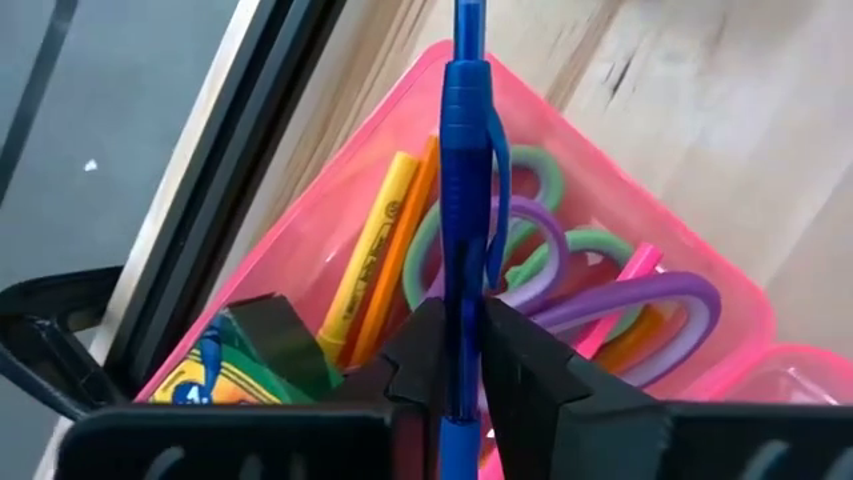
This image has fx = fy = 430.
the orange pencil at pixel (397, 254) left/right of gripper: Left.
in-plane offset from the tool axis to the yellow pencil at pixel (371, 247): Left: 3.0 centimeters, then up: 0.4 centimeters.
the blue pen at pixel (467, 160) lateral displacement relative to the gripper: Left: 0.2 centimeters.
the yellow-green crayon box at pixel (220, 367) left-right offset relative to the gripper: Left: 7.2 centimeters.
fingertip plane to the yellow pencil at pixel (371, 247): 4.2 centimeters.
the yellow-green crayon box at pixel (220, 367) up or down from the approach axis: Down.
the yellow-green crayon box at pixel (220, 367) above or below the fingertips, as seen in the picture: Below.
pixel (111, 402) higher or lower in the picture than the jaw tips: Lower.
